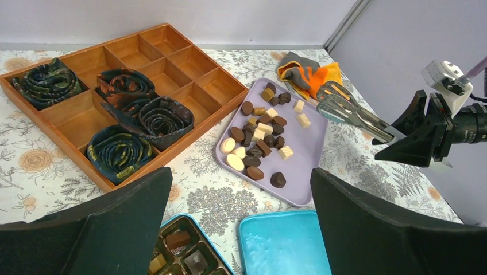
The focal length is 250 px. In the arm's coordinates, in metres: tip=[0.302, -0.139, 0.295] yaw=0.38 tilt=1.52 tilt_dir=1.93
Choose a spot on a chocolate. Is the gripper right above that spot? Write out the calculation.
Chocolate: pixel (255, 137)
Where the gripper would land: (179, 255)
Offset right in the picture ≈ 0.126 m
Offset up in the picture ≈ 0.247 m
Picture right, in the arm's axes = (cos(yaw), sin(yaw)) = (cos(0.38), sin(0.38)) = (0.929, 0.371)
Picture up, in the arm's axes = (-sin(yaw), cos(yaw)) = (-0.371, 0.929)
Move = offset right × picture right + offset up × picture up = 0.126 × (0.929, 0.371) + 0.247 × (-0.371, 0.929) = (0.025, 0.276) m
Goal = tip + move = (0.302, -0.139) + (0.025, 0.276) = (0.327, 0.137) m
Distance to move = √(0.025² + 0.276²) = 0.277 m
Lined up (within 0.02 m)? 0.277 ≥ 0.02, so no
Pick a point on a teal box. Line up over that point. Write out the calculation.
Teal box: pixel (175, 239)
Where the gripper would land: (179, 255)
Offset right in the picture ≈ -0.008 m
Offset up in the picture ≈ 0.024 m
Picture right, in the arm's axes = (cos(yaw), sin(yaw)) = (cos(0.38), sin(0.38)) = (0.929, 0.371)
Picture up, in the arm's axes = (-sin(yaw), cos(yaw)) = (-0.371, 0.929)
Move = offset right × picture right + offset up × picture up = -0.008 × (0.929, 0.371) + 0.024 × (-0.371, 0.929) = (-0.016, 0.019) m
Goal = tip + move = (0.302, -0.139) + (-0.016, 0.019) = (0.286, -0.120) m
Distance to move = √((-0.016)² + 0.019²) = 0.025 m
Lined up to begin with (within 0.02 m)? 0.025 ≥ 0.02, so no
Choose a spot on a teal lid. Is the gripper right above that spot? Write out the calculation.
Teal lid: pixel (284, 243)
Where the gripper would land: (179, 255)
Offset right in the picture ≈ 0.183 m
Offset up in the picture ≈ 0.040 m
Picture right, in the arm's axes = (cos(yaw), sin(yaw)) = (cos(0.38), sin(0.38)) = (0.929, 0.371)
Picture up, in the arm's axes = (-sin(yaw), cos(yaw)) = (-0.371, 0.929)
Move = offset right × picture right + offset up × picture up = 0.183 × (0.929, 0.371) + 0.040 × (-0.371, 0.929) = (0.155, 0.105) m
Goal = tip + move = (0.302, -0.139) + (0.155, 0.105) = (0.457, -0.034) m
Distance to move = √(0.155² + 0.105²) = 0.187 m
Lined up (within 0.02 m)? 0.187 ≥ 0.02, so no
